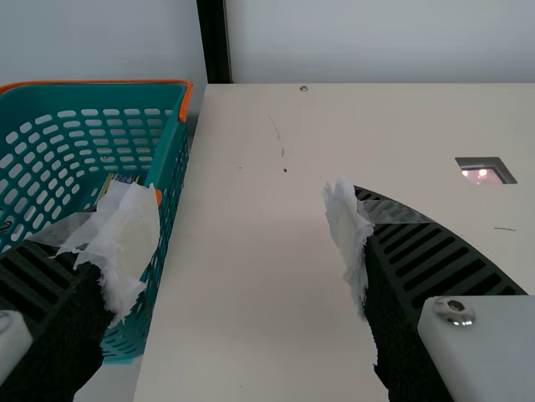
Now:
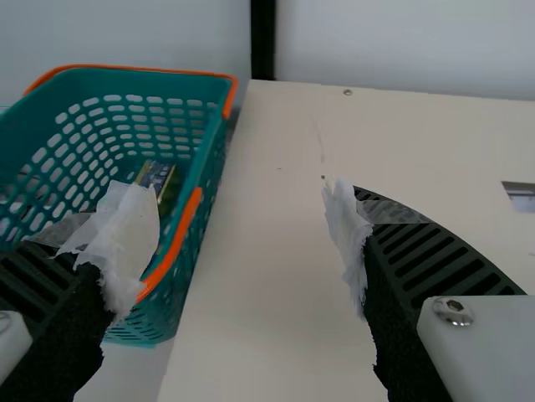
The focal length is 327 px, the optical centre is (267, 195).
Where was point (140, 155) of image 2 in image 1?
[103, 170]
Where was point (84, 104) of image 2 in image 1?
[37, 122]
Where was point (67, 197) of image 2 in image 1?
[26, 218]
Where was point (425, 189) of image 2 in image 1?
[384, 173]
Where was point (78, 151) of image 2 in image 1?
[35, 170]
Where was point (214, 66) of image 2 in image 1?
[170, 74]
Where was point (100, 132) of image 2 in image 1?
[57, 150]
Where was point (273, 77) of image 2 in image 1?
[230, 80]
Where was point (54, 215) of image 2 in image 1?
[13, 239]
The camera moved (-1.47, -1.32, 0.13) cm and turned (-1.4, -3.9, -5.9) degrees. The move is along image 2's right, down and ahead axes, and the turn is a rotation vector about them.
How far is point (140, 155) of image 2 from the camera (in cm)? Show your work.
Match in image 1: (103, 170)
Lens distortion: small
Corrected for the turn = (103, 170) rotated by (1.4, 3.9, 5.9) degrees = (133, 148)
Parallax in x = 133 − 140 = -7 px, too small to triangulate
Estimated depth ≈ 55.8 cm
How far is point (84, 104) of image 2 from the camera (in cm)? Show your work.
Match in image 1: (37, 122)
Lens distortion: small
Corrected for the turn = (37, 122) rotated by (1.4, 3.9, 5.9) degrees = (76, 96)
Parallax in x = 76 − 84 = -8 px, too small to triangulate
Estimated depth ≈ 48.3 cm
